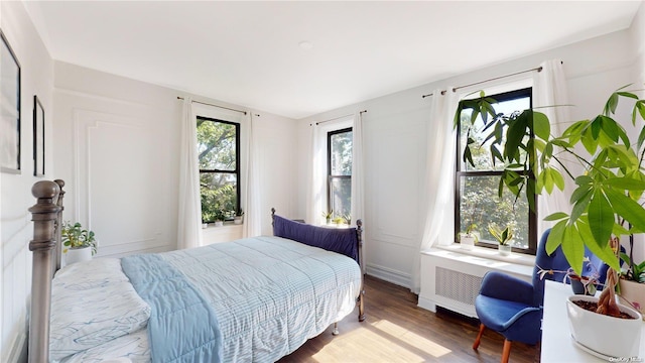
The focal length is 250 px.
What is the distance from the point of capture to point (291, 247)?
2729 millimetres

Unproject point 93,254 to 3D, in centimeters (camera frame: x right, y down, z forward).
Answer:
(-247, 79, 268)

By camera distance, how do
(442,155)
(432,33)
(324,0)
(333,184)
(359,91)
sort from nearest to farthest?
1. (324,0)
2. (432,33)
3. (442,155)
4. (359,91)
5. (333,184)

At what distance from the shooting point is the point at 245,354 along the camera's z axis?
60.5 inches

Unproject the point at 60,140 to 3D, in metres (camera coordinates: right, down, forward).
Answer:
(-2.73, -0.43, 2.59)

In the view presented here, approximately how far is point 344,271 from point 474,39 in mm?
2348

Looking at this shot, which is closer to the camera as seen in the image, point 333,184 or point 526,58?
point 526,58

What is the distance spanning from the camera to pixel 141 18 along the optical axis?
1.89m

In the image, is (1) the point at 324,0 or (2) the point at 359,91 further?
(2) the point at 359,91

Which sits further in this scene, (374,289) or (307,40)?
(374,289)

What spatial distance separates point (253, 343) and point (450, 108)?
115 inches

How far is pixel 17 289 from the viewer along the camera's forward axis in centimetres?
122

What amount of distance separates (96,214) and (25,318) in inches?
71.0

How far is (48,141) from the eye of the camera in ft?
7.71

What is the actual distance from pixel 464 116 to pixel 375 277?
8.04 feet

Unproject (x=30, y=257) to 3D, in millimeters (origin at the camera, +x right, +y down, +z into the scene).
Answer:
(-1800, 469, 1534)

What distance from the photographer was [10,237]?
1.12 meters

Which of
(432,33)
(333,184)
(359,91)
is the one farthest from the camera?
(333,184)

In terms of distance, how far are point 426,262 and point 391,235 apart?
0.74 m

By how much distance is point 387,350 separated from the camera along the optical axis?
6.78 feet

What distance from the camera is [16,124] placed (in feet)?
4.10

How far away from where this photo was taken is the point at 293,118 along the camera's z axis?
4.79m

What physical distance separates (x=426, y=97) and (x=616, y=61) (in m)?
1.52
